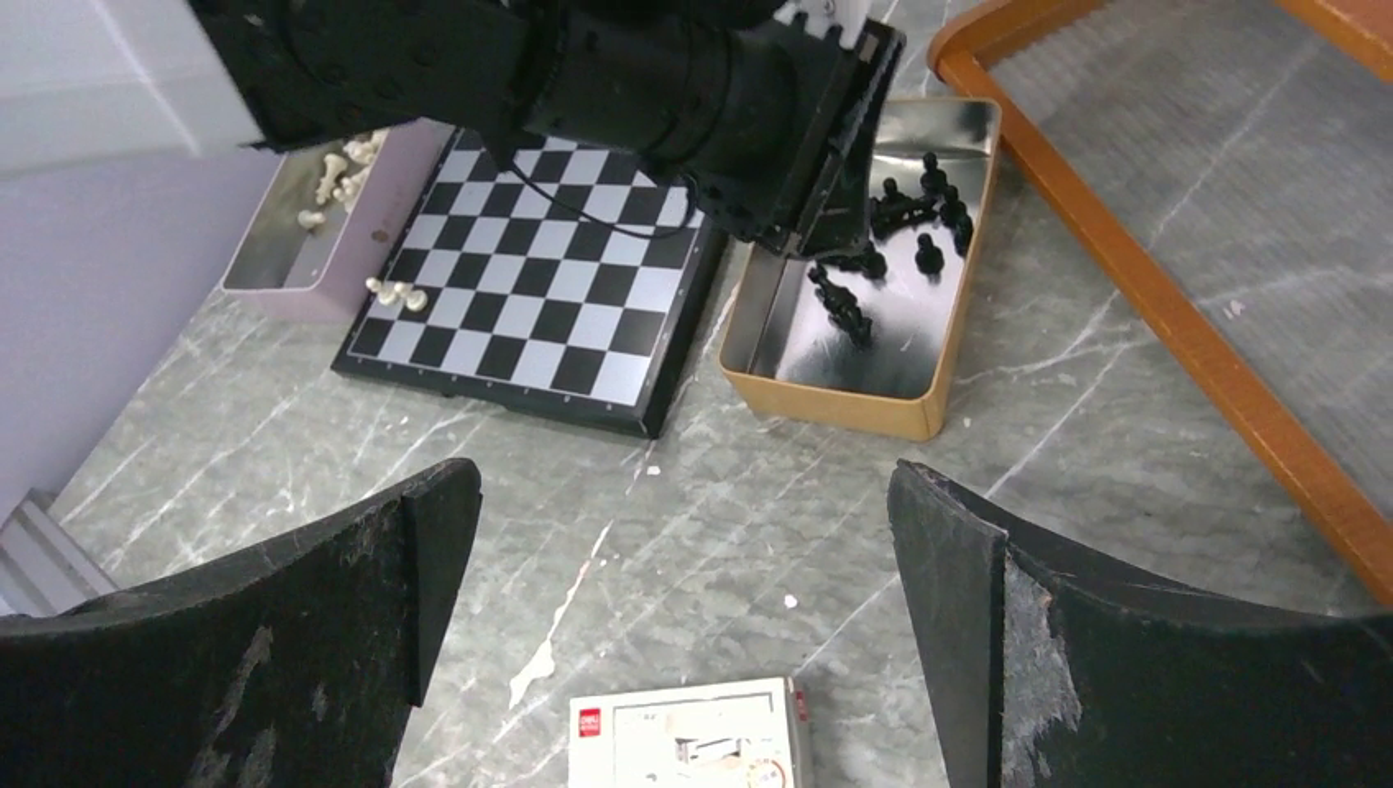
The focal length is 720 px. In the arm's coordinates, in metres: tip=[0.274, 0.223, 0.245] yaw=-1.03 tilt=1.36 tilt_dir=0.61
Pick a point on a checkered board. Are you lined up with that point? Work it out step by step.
Checkered board: pixel (554, 327)
Where the gripper would land if lowered vertically: (857, 642)
Offset right in the image ≈ -0.177 m
Offset up in the image ≈ 0.206 m
Image right, in the arm's axes = (cos(yaw), sin(yaw)) = (cos(-1.03), sin(-1.03)) = (0.515, -0.857)
Image up, in the arm's axes = (-sin(yaw), cos(yaw)) = (0.857, 0.515)
Move = offset right × image right + offset up × image up = -0.177 × (0.515, -0.857) + 0.206 × (0.857, 0.515) = (0.085, 0.258) m
New position = tip + move = (0.274, 0.223) + (0.085, 0.258) = (0.359, 0.481) m
Length of the move = √(0.085² + 0.258²) = 0.272 m
Lined up (within 0.02 m)? 0.272 ≥ 0.02, so no
